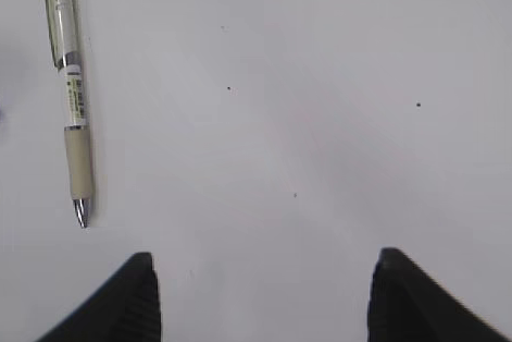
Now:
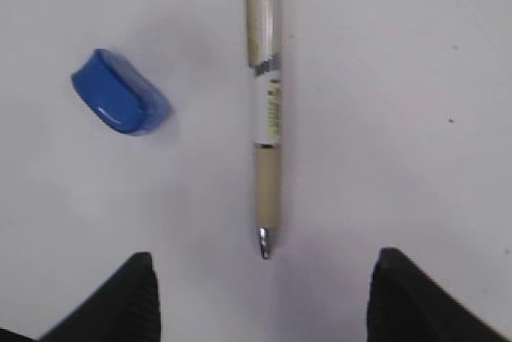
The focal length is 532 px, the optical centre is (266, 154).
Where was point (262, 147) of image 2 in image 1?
[69, 129]
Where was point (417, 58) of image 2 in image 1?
[193, 41]
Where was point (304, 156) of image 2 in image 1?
[113, 136]
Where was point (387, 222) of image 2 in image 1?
[190, 185]
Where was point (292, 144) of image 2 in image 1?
[102, 127]
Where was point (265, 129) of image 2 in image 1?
[69, 113]
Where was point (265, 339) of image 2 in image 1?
hidden
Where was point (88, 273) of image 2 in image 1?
out of view
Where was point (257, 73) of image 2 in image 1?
[58, 70]
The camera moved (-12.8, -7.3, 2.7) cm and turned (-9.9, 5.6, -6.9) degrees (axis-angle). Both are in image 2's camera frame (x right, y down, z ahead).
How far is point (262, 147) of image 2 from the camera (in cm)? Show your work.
Match in image 1: (69, 129)
Lens distortion: small
Corrected for the turn = (69, 129) rotated by (9.9, -5.6, 6.9) degrees = (11, 3)
Parallax in x = 11 - 262 = -251 px
Pixels from centre = 11 - 266 = -255 px
Depth = (focal length * move right - pixels from centre * move ahead) / parallax = (532 * (-12.8) - (-255) * 2.7) / (-251) = (-6809.6 - (-688.5)) / (-251) = -6121.1 / (-251) = 24.4 cm
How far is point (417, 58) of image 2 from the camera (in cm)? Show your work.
Match in image 1: (193, 41)
Lens distortion: small
Corrected for the turn = (193, 41) rotated by (9.9, -5.6, 6.9) degrees = (155, -75)
Parallax in x = 155 - 417 = -262 px
Pixels from centre = 155 - 266 = -111 px
Depth = (focal length * move right - pixels from centre * move ahead) / parallax = (532 * (-12.8) - (-111) * 2.7) / (-262) = (-6809.6 - (-299.7)) / (-262) = -6509.9 / (-262) = 24.8 cm
